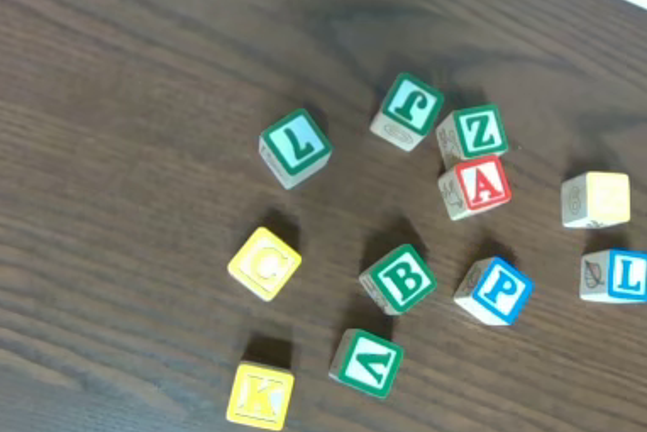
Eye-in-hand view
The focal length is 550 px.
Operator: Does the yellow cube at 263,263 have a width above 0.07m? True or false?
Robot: False.
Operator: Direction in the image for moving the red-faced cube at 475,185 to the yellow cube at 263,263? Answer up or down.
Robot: Down.
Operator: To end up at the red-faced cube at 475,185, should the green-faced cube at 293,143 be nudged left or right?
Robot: Right.
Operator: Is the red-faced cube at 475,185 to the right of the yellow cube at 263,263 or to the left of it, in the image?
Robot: Right.
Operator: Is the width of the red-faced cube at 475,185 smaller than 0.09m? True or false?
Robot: True.
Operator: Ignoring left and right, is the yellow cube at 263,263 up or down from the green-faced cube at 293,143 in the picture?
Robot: Down.
